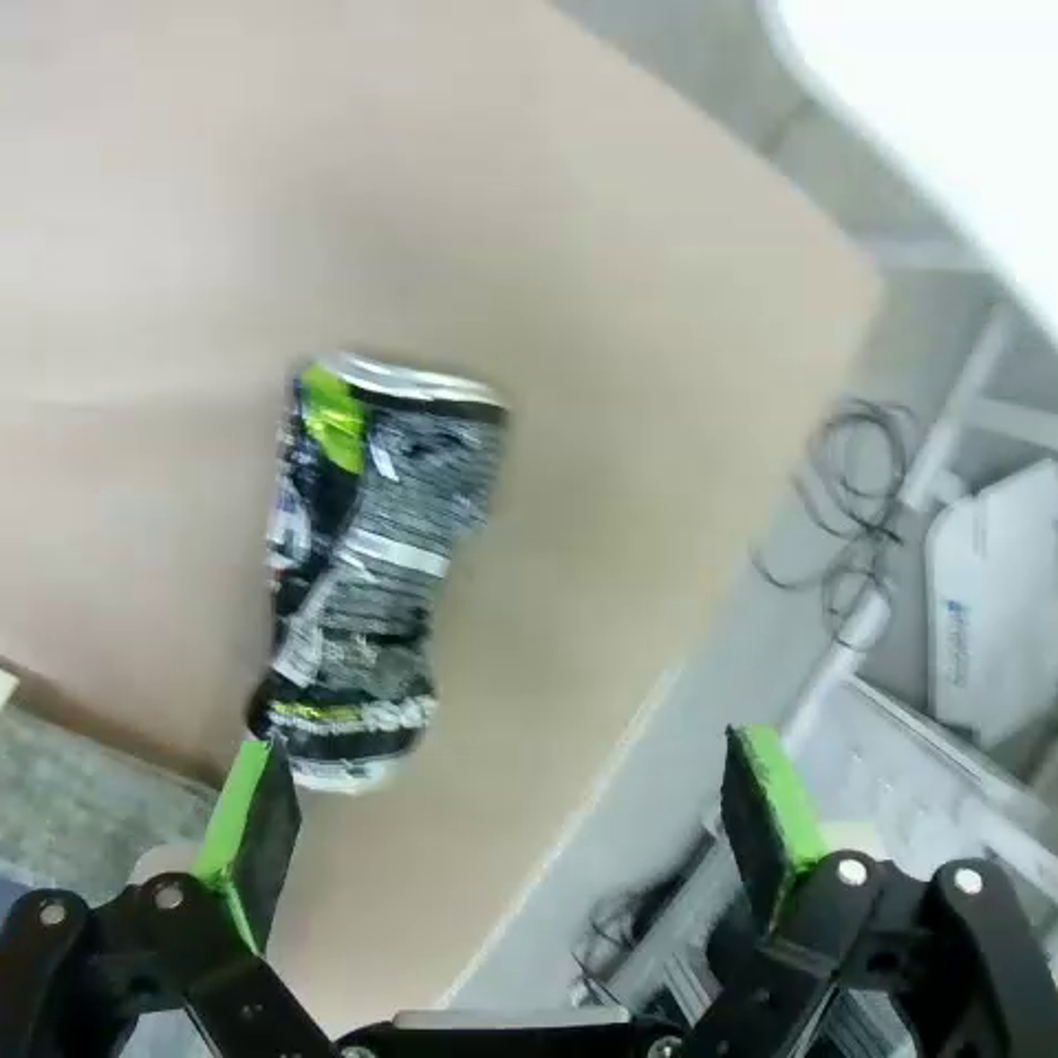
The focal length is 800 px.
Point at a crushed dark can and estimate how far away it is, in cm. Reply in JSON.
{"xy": [391, 450], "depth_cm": 21.9}
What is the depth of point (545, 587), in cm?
28.4
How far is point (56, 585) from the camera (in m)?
0.246
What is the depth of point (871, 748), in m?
1.228
